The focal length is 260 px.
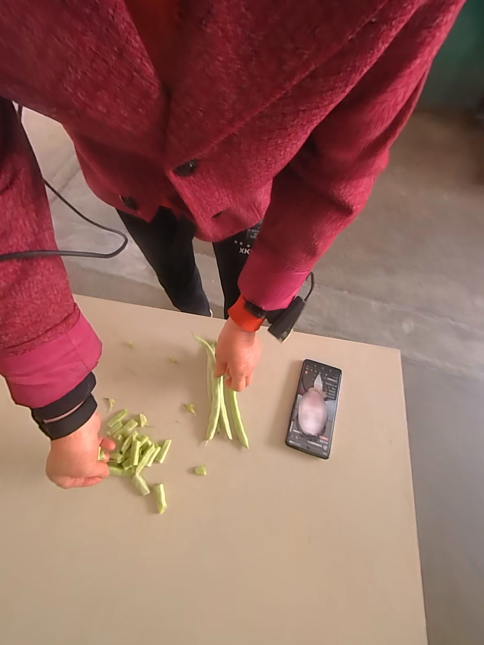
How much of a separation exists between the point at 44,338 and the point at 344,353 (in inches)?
19.59

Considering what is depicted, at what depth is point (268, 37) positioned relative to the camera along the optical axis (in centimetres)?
14.3

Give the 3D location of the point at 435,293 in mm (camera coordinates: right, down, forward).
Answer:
(908, -136, 1240)

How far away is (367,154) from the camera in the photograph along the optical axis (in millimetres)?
248

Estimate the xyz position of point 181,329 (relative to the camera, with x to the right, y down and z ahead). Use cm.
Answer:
(-12.8, 1.4, 55.7)

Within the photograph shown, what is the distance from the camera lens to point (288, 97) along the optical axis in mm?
168

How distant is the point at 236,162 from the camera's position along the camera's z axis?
0.723ft

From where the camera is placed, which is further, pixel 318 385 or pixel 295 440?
pixel 318 385

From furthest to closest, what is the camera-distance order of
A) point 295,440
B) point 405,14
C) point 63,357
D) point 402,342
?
point 402,342 > point 295,440 > point 63,357 > point 405,14

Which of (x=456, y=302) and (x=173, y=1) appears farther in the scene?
(x=456, y=302)

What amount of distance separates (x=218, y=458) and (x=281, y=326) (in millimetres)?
252

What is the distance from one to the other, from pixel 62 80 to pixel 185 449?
469 mm

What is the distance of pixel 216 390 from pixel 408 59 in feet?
1.51

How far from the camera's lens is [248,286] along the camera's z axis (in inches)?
14.69

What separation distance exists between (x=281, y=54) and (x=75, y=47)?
10.7 centimetres

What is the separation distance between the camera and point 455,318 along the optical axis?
1185 millimetres

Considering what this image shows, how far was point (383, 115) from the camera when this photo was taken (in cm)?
22.0

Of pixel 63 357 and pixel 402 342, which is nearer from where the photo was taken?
pixel 63 357

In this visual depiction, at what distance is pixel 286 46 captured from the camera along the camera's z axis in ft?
0.48

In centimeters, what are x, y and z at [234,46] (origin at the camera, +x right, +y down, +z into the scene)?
(-0.4, -15.1, 14.5)

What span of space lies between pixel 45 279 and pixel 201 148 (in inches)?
7.66

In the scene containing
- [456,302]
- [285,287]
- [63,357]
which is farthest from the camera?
[456,302]

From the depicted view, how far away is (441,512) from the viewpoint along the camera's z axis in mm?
872
